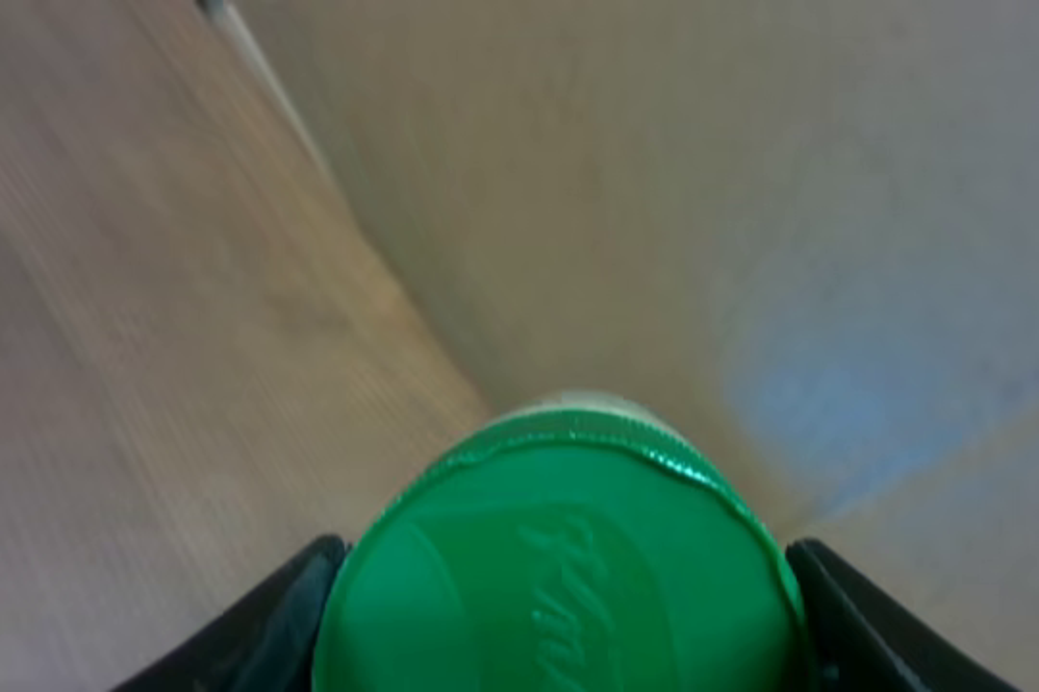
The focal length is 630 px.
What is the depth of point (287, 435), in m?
0.30
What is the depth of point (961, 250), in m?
0.21
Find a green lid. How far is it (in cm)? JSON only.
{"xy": [568, 566], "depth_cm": 8.0}
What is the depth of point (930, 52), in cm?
19.8
